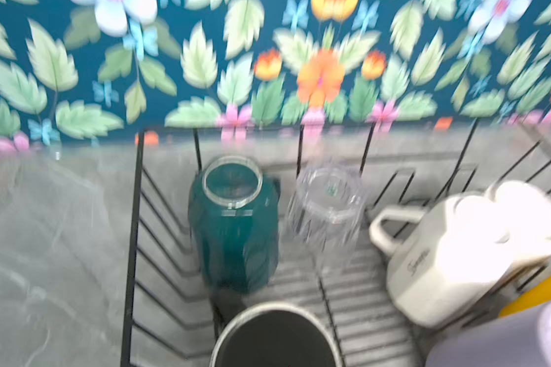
- Rebuilding this photo as paper cutout layers, should the wallpaper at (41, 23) be placed behind the lilac tumbler? Return JSON.
- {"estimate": "yes"}
- If some code reports x(the wallpaper) < x(the dark green mug) for this photo, which way across the image, left or right, does its x-axis run? Return JSON.
- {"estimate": "right"}
- If someone accidentally deleted half the image and the wallpaper survived, which half went, left or right? Return JSON.
- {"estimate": "right"}
- If I exchange the positions of the lilac tumbler and the dark green mug, which way does the dark green mug travel in this photo, right or left? Return JSON.
- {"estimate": "right"}
- Would the lilac tumbler need a longer hook than the wallpaper to pull it in to the camera? Return JSON.
- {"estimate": "no"}
